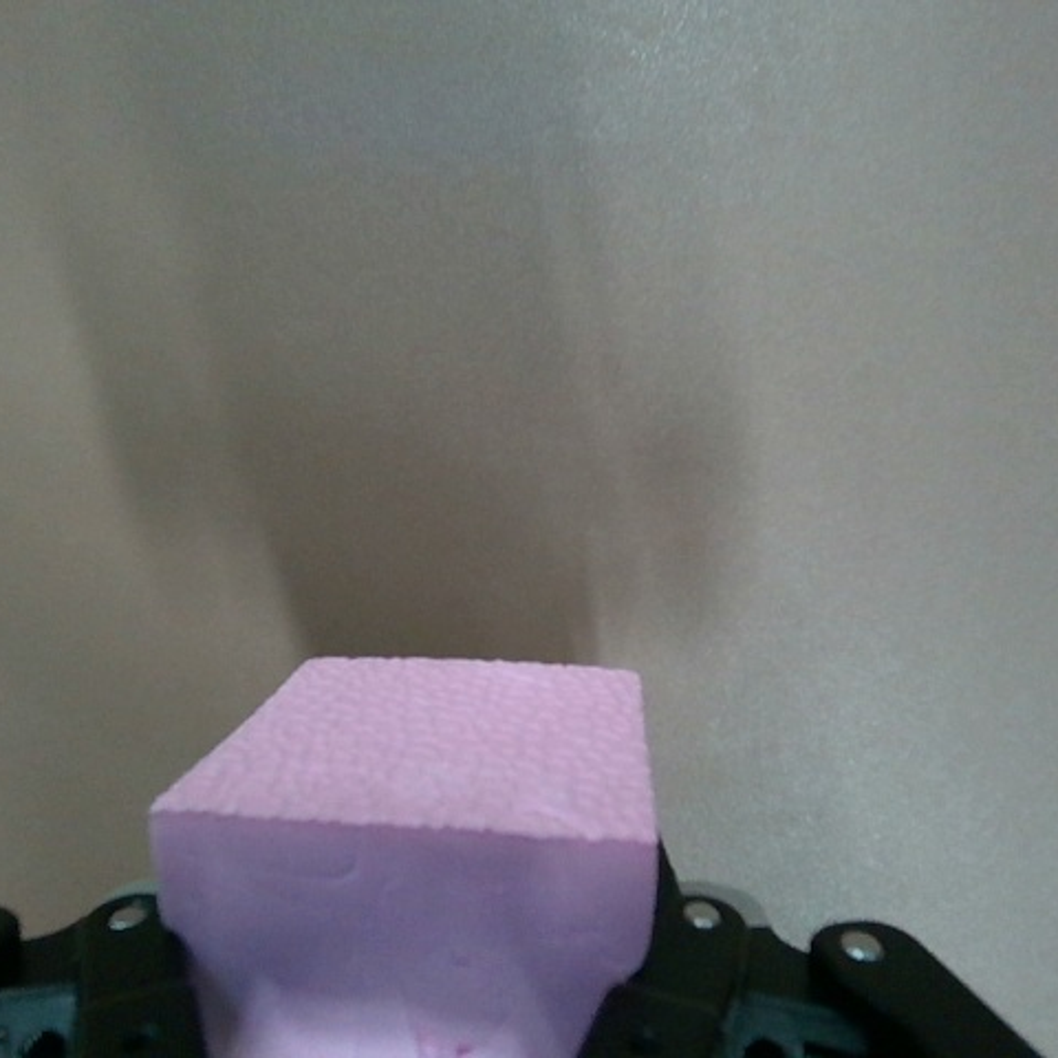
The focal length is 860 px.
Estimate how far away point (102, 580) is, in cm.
21.1
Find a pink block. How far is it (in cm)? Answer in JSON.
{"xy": [406, 865], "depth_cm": 9.8}
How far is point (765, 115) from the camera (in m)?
0.17
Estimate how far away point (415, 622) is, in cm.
20.0
